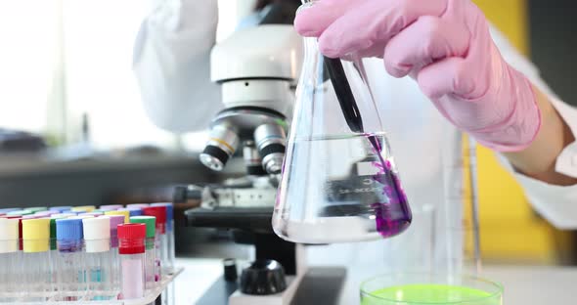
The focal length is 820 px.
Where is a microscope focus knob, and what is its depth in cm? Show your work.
Pixel: (263, 278)
Endpoints: (241, 282), (284, 275)
Size in pixels = √((284 − 241)² + (282 − 275)²) = 44 px
True size ≈ 3.4 cm
Depth = focal length × true size / size in pixels = 820 × 3.4 / 44 = 63.4 cm
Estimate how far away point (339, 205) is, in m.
0.509
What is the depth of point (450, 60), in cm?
55.4
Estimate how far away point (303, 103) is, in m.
0.554
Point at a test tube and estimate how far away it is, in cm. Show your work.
Pixel: (99, 258)
Endpoints: (96, 218), (102, 299)
Size in pixels = √((102 − 96)² + (299 − 218)²) = 81 px
True size ≈ 5.7 cm
Depth = focal length × true size / size in pixels = 820 × 5.7 / 81 = 57.7 cm
